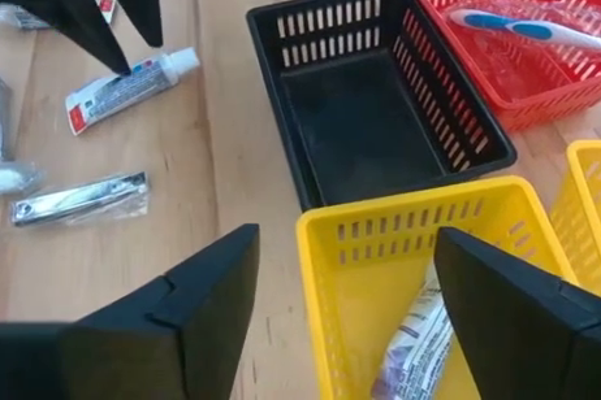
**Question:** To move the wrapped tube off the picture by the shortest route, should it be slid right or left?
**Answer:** right

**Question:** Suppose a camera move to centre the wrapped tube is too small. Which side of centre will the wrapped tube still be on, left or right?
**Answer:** right

